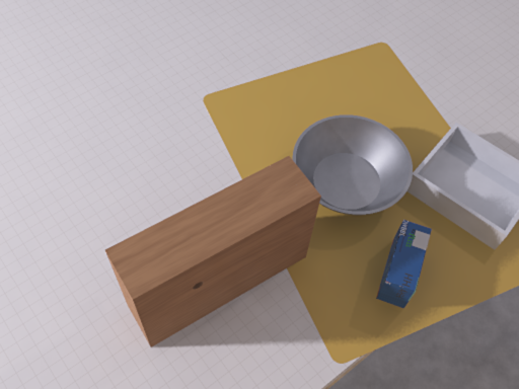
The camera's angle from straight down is 32°.
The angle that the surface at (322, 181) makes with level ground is 0°.
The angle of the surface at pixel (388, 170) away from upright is 36°.
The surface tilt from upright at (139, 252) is 90°.
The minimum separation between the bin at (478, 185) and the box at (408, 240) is 60 mm.
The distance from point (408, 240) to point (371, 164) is 144 mm.
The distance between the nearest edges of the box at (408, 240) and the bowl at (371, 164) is 23 mm.
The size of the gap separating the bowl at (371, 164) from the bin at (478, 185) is 5 mm.
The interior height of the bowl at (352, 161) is 41 mm.
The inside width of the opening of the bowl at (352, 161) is 139 mm.
